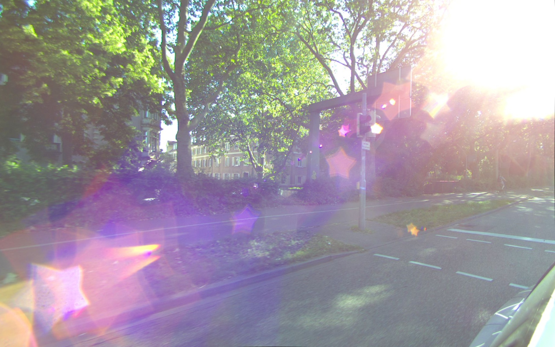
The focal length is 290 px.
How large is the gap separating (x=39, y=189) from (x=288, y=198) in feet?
29.3

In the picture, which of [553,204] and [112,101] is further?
[112,101]

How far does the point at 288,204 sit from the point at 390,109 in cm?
563

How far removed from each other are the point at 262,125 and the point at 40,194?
2384 centimetres

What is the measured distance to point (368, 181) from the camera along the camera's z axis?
1527 centimetres

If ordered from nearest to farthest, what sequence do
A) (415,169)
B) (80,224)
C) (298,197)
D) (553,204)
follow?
(80,224)
(298,197)
(553,204)
(415,169)

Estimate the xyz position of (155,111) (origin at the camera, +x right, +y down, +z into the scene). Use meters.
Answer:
(-7.90, -3.77, 19.13)

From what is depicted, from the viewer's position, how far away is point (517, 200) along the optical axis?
16.7m

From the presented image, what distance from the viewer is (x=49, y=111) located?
52.4 feet

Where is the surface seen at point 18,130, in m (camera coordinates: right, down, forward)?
(-15.58, -2.30, 17.48)

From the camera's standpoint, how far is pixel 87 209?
7452mm

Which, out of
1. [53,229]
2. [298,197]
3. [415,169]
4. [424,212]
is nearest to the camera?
[53,229]

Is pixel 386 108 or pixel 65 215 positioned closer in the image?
pixel 65 215

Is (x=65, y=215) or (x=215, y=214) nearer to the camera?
(x=65, y=215)

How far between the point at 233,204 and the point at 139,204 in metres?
3.04

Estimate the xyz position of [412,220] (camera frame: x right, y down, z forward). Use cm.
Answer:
(445, 155, 920)

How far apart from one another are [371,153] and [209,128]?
23.2 metres

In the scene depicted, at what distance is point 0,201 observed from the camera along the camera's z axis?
6437mm

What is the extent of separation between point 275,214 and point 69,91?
1269 cm

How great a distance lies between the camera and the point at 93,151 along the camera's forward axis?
2545 centimetres

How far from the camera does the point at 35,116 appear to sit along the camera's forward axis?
1853 centimetres

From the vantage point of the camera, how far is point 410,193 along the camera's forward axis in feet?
62.9

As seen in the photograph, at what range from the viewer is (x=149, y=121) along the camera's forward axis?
32253mm
